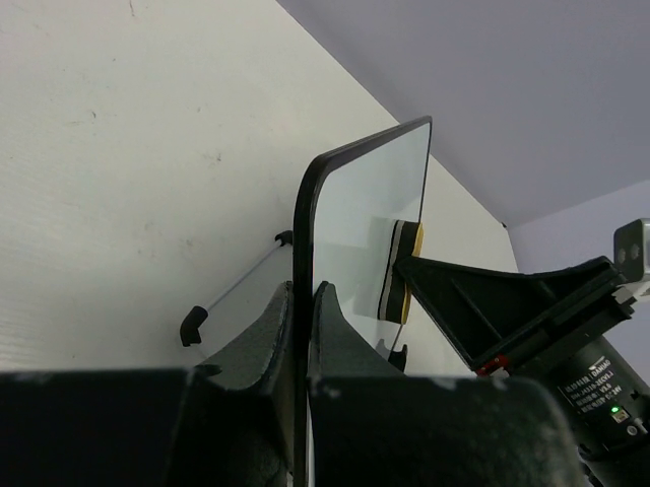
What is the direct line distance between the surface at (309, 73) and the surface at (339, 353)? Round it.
47 centimeters.

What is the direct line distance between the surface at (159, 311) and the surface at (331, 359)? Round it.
20 centimeters.

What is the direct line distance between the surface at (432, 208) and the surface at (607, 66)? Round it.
33 centimeters.

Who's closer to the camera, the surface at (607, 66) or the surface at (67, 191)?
The surface at (67, 191).

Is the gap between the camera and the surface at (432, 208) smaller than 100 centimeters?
Yes.

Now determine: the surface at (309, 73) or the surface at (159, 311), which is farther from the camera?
The surface at (309, 73).

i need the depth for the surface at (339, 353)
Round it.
8 centimeters.

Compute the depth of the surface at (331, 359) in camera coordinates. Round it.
8 centimeters.

